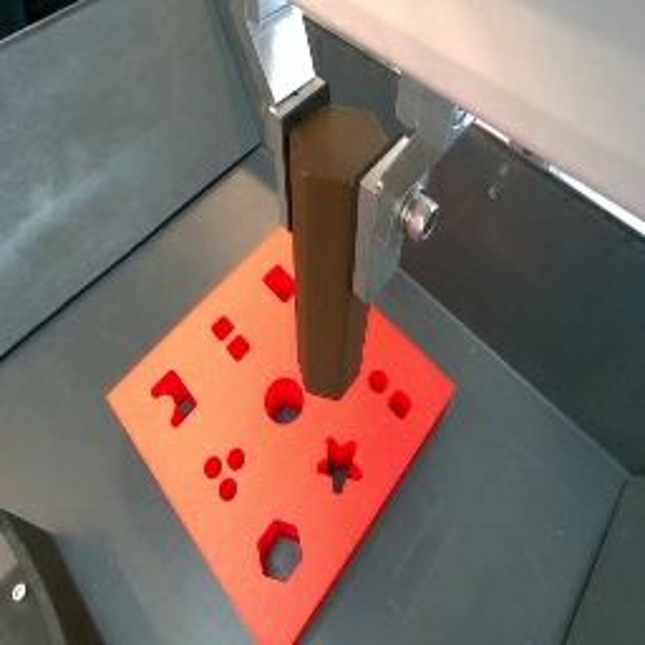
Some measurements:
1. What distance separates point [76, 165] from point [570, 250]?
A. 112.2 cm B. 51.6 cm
B. 51.6 cm
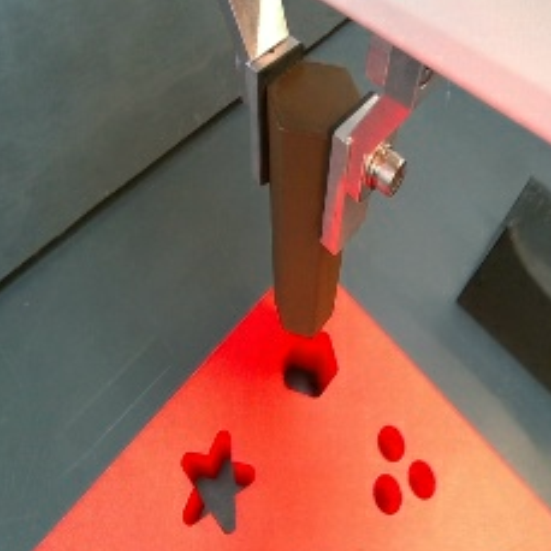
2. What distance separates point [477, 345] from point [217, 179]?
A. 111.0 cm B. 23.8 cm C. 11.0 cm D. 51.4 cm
B. 23.8 cm
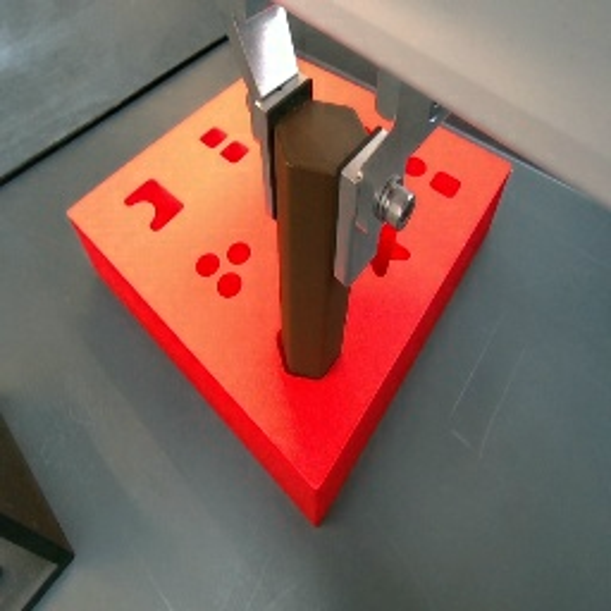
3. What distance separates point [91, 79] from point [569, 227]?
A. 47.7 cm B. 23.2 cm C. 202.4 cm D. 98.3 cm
A. 47.7 cm
